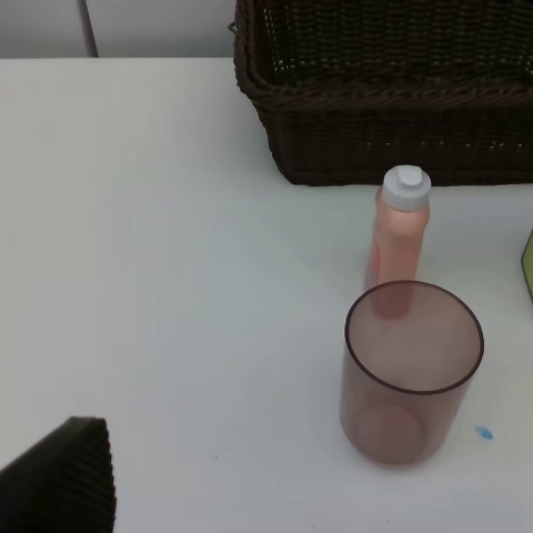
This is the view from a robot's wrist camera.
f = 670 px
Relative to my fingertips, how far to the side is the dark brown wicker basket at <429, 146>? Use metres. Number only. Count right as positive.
0.090
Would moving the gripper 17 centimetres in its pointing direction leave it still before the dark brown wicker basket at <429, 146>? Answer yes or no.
yes
